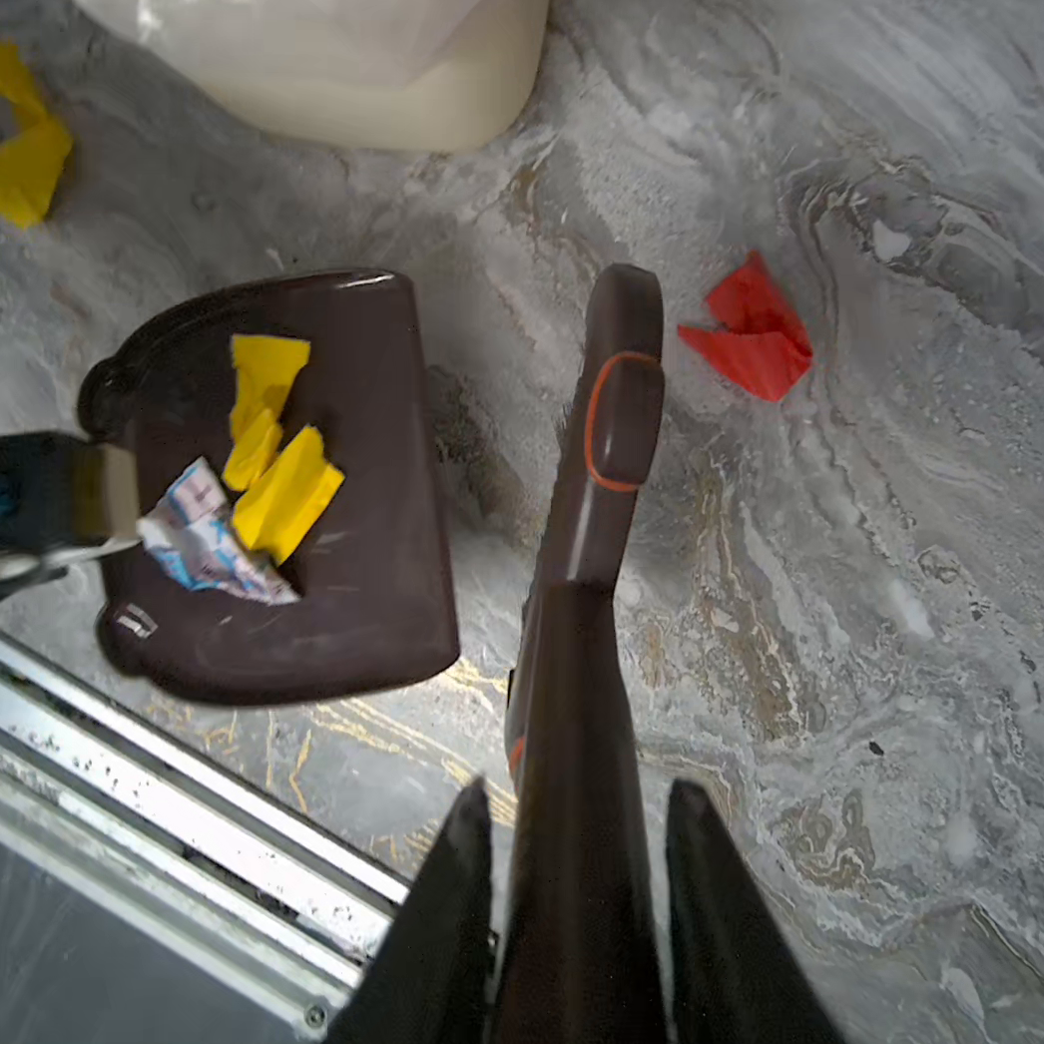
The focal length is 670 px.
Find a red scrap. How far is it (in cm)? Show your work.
Pixel: (758, 352)
Edges: (714, 289), (803, 374)
Apparent size = √((803 - 714)² + (374 - 289)²) = 123 px
Physical size ≈ 6.2 cm
Distance = focal length × physical size / apparent size = 670 × 6.2 / 123 = 33.8 cm
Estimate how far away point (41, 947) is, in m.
0.359
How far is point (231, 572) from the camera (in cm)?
27.9
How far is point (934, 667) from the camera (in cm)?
34.4
